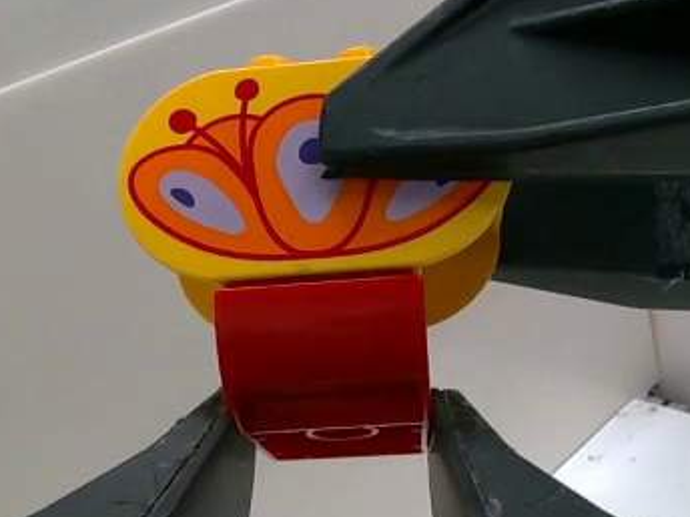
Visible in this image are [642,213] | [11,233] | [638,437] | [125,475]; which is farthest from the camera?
[638,437]

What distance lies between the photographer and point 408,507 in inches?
27.63

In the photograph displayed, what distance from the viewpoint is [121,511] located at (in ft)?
0.28

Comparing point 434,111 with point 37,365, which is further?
point 37,365

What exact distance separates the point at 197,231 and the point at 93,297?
1.384ft

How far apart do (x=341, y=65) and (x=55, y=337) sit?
43.1cm

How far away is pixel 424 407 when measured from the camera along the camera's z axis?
0.13 metres

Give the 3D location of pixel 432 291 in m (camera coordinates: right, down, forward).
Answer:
(0.015, 0.006, 0.136)

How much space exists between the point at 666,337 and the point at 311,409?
850 millimetres

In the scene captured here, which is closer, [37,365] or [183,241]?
[183,241]

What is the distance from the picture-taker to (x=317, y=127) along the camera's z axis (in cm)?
13.1

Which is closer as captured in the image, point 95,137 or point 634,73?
point 634,73

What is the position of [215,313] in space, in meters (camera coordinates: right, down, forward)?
(-0.020, 0.009, 0.125)

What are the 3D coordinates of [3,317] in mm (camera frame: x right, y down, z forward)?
(-213, 37, 493)

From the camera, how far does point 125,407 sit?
0.54 meters

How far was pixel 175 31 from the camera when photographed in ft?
1.81

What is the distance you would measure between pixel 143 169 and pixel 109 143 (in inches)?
16.43

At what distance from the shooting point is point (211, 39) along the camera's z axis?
56.5cm

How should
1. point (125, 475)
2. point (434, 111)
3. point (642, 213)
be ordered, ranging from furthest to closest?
point (642, 213)
point (434, 111)
point (125, 475)

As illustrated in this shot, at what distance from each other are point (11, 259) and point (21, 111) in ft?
0.30

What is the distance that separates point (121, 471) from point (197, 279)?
0.125 feet

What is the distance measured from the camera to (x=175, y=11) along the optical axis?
1.841ft

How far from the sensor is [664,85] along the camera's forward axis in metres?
0.12
